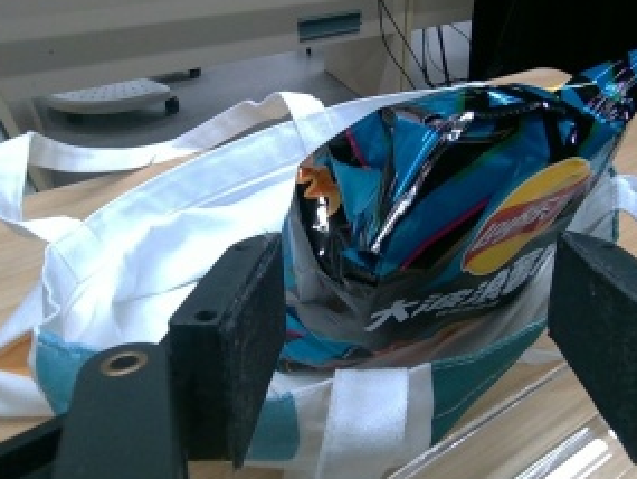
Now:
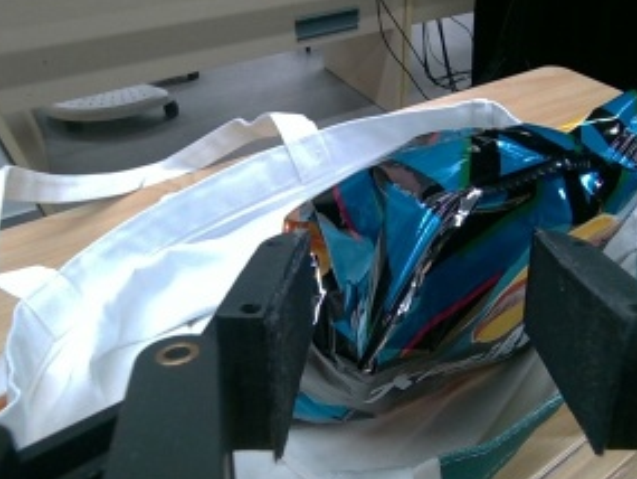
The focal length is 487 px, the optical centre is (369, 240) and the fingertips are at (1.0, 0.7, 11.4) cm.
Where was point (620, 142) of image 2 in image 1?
[594, 102]
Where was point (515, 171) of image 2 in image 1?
[501, 105]
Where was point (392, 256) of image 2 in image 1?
[397, 170]
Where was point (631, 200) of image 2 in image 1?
[602, 149]
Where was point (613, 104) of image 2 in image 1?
[590, 71]
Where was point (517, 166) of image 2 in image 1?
[504, 103]
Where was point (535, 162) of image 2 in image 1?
[519, 102]
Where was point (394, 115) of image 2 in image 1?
[396, 96]
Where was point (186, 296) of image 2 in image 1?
[196, 256]
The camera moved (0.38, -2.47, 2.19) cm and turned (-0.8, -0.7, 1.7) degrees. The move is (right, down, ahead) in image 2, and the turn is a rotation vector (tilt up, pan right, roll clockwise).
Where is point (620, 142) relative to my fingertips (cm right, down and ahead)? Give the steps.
In image 1: (594, 102)
Lens distortion: small
With the camera's turn undone = (594, 102) rotated by (0.8, 0.7, -1.7) degrees = (598, 87)
Parallax in y = 87 − 142 = -55 px
Pixels from centre = 87 − 240 = -153 px
Depth = (focal length × move down − pixels from centre × move ahead) / parallax = (487 × (-2.47) − (-153) × 2.19) / (-55) = (-1202.89 − (-335.07)) / (-55) = -867.82 / (-55) = 15.8 cm
Right of the camera = (x − centre x) × depth / focal length = (620 − 369) × 15.8 / 487 = 8.1 cm
Down from the camera = (y − centre y) × depth / focal length = (142 − 240) × 15.8 / 487 = -3.2 cm
Offset = (right, down, depth) − fingertips = (8.1, -3.2, 15.8) − (1.0, 0.7, 11.4) = (7.1, -3.9, 4.4) cm
Is that point where the fingertips would close? no
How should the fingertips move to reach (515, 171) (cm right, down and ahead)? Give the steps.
In image 1: (501, 105)
Lens distortion: small
With the camera's turn undone = (501, 105) rotated by (0.8, 0.7, -1.7) degrees = (504, 93)
Parallax in y = 93 − 171 = -78 px
Pixels from centre = 93 − 240 = -147 px
Depth = (focal length × move down − pixels from centre × move ahead) / parallax = (487 × (-2.47) − (-147) × 2.19) / (-78) = (-1202.89 − (-321.93)) / (-78) = -880.96 / (-78) = 11.3 cm
Right of the camera = (x − centre x) × depth / focal length = (515 − 369) × 11.3 / 487 = 3.4 cm
Down from the camera = (y − centre y) × depth / focal length = (171 − 240) × 11.3 / 487 = -1.6 cm
Offset = (right, down, depth) − fingertips = (3.4, -1.6, 11.3) − (1.0, 0.7, 11.4) = (2.4, -2.3, -0.1) cm
Is that point where the fingertips would close? no
